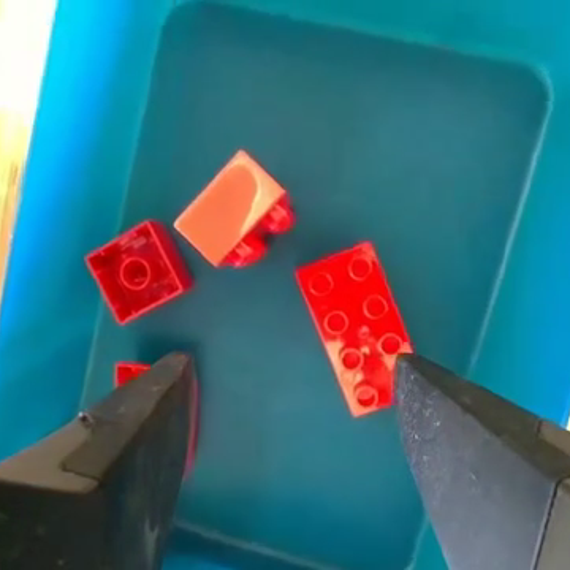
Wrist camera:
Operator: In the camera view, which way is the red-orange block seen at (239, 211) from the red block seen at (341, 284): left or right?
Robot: Left
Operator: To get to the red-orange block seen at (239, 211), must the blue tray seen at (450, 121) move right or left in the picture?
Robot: Left
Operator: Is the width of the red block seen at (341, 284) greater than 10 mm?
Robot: Yes
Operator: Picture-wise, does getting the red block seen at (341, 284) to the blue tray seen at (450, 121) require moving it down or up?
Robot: Up
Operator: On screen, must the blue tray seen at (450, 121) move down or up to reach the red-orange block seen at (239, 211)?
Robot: Down
